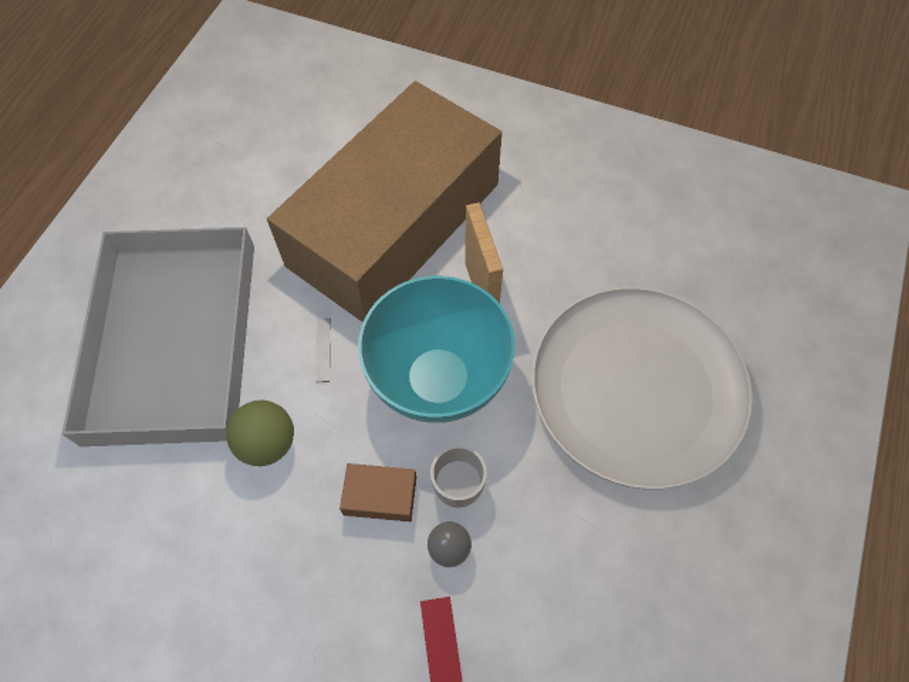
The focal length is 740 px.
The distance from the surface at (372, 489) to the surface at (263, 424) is 12.4 cm.
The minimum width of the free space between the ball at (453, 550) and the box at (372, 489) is 2.5 cm.
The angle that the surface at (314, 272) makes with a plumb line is 0 degrees.
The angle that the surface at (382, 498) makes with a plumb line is 90 degrees.
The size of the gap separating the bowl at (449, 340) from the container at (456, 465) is 2.4 cm.
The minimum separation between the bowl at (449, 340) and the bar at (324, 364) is 6.5 cm.
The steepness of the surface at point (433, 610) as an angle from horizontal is 0 degrees.
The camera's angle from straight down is 26 degrees.
